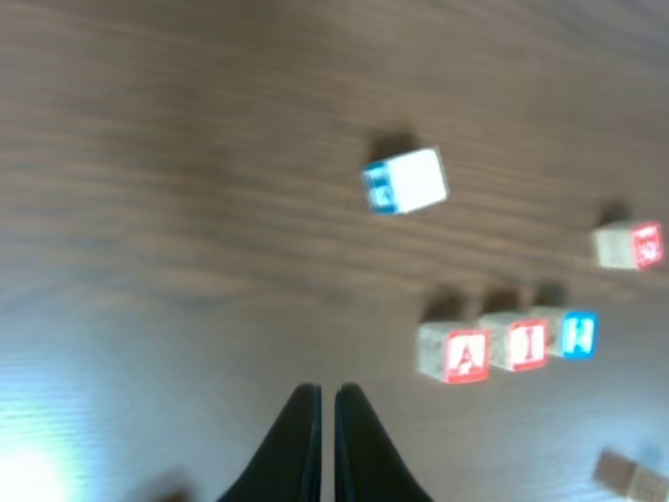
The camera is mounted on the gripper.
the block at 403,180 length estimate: 4 cm.
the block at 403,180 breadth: 3 cm.
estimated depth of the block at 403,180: 26 cm.
